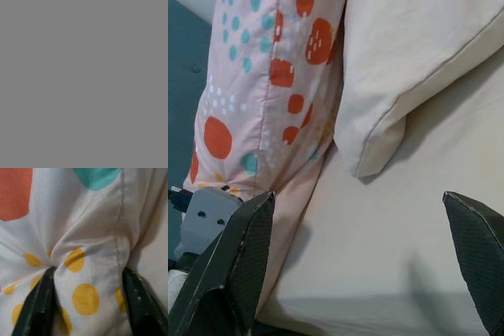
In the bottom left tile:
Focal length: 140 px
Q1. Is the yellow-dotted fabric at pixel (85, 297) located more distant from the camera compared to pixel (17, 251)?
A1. no

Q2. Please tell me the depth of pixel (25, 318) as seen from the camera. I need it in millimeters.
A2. 67 millimeters

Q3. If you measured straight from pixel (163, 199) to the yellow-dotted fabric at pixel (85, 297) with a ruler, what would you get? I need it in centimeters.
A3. 8.3 centimeters

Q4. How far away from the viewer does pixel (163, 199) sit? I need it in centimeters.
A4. 9.9 centimeters

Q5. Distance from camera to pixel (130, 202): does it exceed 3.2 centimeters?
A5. yes

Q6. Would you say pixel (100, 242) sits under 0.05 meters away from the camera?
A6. no

